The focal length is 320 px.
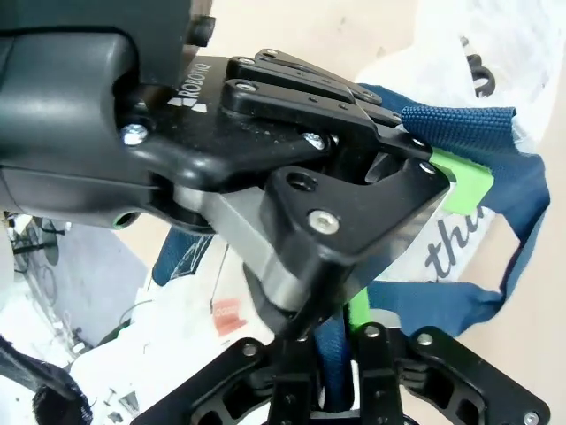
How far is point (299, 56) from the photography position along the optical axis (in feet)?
1.167

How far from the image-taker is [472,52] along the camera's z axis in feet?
0.905

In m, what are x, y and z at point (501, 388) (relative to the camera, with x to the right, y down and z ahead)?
(0.057, 0.045, 0.063)

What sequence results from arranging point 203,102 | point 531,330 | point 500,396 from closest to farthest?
point 500,396 < point 203,102 < point 531,330

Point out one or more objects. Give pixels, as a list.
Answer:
- blue strap (460, 124)

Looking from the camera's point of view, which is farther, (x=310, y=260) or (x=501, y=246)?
(x=501, y=246)

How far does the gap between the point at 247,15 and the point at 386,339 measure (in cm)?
43.6

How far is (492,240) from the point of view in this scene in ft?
0.942

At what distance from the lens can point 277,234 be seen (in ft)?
0.221

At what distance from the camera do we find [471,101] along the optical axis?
0.277 metres

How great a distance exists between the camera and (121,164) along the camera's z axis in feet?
0.232

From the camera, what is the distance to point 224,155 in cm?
7.2

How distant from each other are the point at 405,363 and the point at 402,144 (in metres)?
0.076

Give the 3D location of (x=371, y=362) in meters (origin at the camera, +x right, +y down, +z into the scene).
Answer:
(0.024, 0.041, 0.084)

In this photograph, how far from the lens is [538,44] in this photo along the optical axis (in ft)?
0.796

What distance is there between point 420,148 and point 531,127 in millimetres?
260

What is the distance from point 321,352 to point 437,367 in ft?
0.120

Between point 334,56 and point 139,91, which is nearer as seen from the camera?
point 139,91
